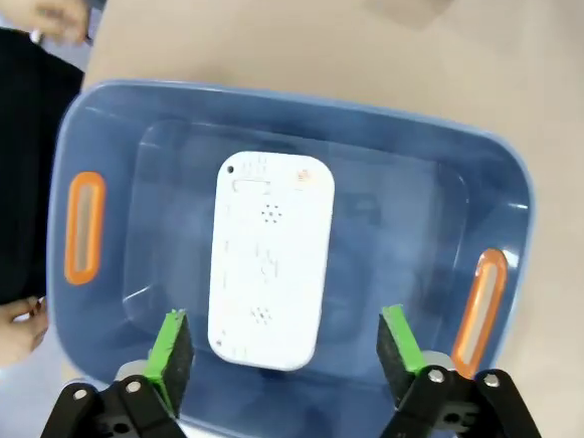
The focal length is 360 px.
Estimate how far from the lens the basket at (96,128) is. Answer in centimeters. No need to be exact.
About 22 centimeters
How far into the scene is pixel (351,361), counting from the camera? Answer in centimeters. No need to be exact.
About 27 centimeters
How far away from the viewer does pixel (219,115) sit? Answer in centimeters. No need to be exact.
About 24 centimeters
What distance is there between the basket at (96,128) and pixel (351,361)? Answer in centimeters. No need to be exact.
About 26 centimeters
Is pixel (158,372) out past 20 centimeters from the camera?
No
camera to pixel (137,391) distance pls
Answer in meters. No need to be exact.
About 0.09 meters
